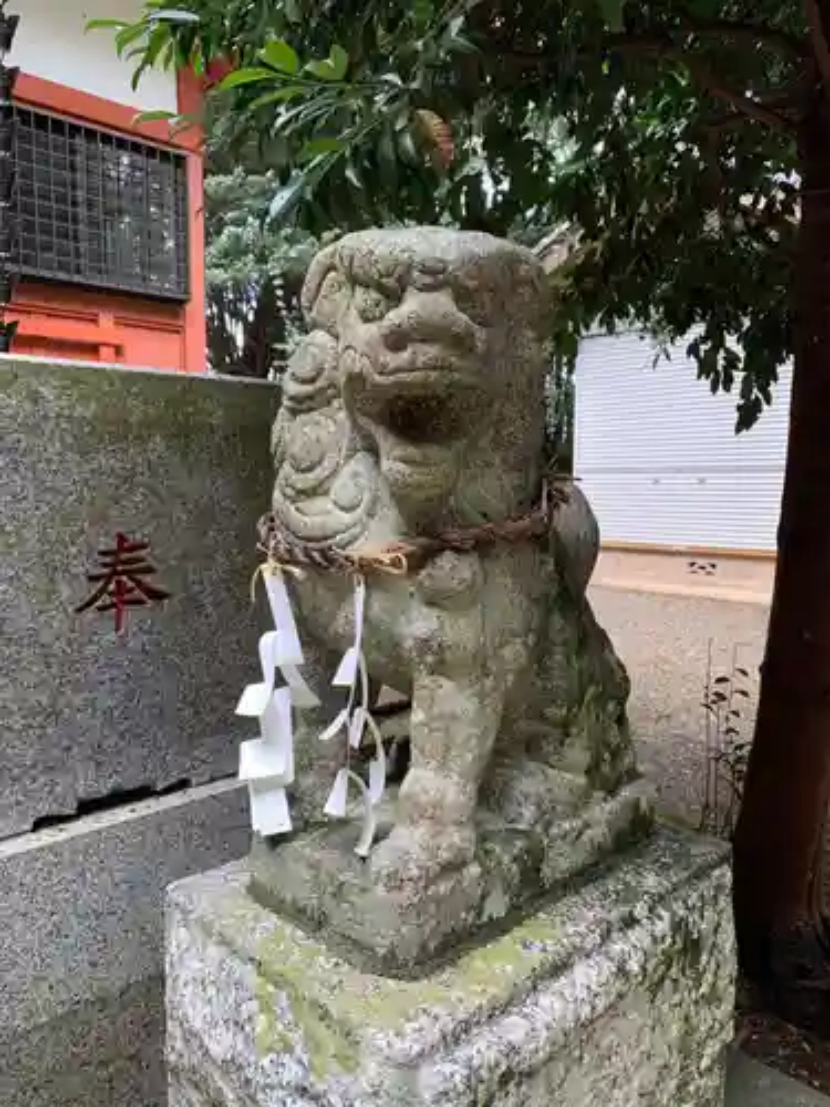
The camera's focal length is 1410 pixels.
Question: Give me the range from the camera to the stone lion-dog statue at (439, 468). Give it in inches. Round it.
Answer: 56 inches

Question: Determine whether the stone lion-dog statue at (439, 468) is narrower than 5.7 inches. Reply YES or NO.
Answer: NO

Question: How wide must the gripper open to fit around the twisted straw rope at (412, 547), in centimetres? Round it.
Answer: 3 centimetres

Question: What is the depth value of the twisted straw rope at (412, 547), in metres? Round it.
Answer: 1.45 metres

